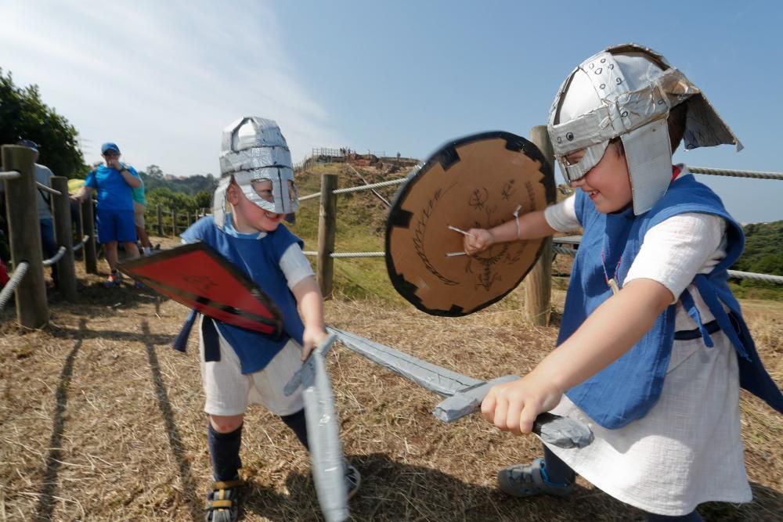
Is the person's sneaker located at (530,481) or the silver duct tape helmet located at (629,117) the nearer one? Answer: silver duct tape helmet
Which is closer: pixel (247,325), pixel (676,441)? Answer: pixel (676,441)
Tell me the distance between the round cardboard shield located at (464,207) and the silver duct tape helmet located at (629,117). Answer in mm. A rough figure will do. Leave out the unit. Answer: 422
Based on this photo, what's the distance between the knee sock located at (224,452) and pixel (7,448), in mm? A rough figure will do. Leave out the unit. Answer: 573
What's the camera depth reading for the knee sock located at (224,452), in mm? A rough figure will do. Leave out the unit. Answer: 1144
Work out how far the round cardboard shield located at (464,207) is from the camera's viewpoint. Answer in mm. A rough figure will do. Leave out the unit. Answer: 1148
